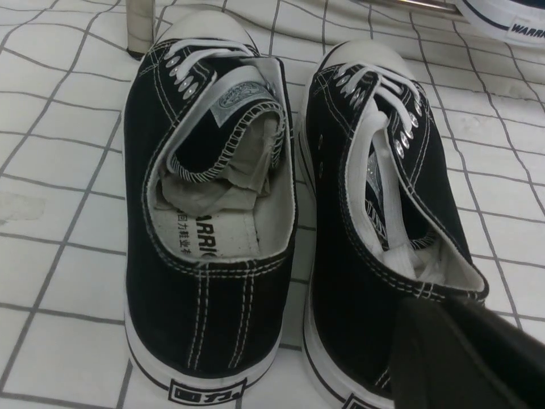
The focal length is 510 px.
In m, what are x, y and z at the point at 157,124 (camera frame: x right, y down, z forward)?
(-0.054, -0.037, 0.238)

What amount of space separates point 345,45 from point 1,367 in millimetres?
293

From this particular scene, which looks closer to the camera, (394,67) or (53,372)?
(53,372)

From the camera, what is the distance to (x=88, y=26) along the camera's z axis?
40.7 centimetres

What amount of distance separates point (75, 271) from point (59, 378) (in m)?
0.055

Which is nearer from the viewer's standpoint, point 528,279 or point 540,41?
point 528,279

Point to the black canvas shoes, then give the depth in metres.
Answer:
(332,199), 0.237 metres

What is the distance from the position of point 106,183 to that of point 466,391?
24.7 centimetres

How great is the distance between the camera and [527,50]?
0.550 m

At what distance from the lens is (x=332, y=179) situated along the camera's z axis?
9.68 inches

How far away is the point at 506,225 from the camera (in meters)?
0.339

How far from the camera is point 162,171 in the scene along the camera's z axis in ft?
0.768

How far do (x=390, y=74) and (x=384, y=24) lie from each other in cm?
23.8

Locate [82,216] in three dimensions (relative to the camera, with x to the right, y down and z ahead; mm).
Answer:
(-103, 7, 271)

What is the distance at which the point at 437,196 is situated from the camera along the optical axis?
25.6 cm

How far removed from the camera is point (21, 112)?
32.3cm

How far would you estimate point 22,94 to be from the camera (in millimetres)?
335

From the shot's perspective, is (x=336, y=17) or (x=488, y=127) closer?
(x=488, y=127)
